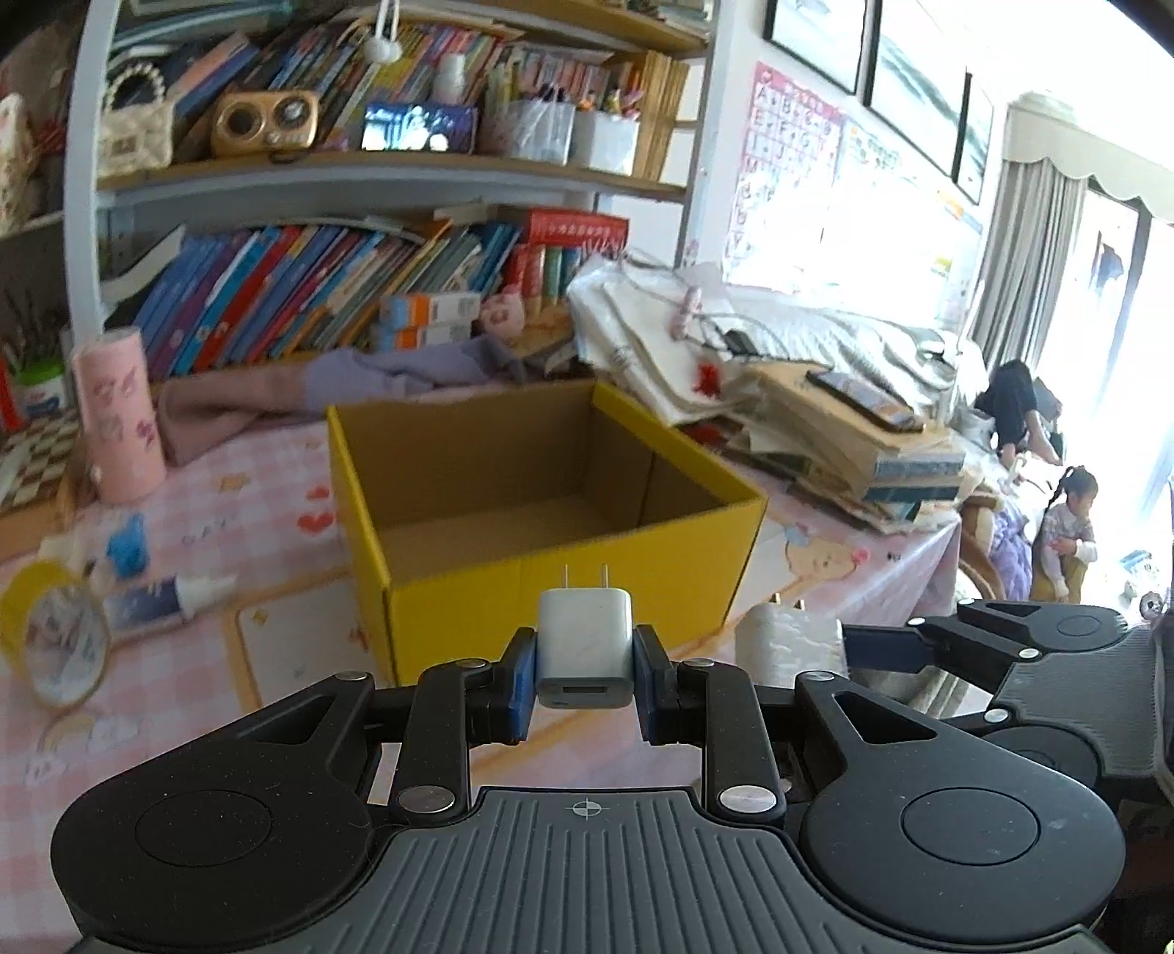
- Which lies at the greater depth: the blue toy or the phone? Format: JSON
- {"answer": "phone"}
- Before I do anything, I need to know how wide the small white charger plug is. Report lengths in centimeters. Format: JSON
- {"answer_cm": 2.3}
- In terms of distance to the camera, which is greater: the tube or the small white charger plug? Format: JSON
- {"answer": "tube"}
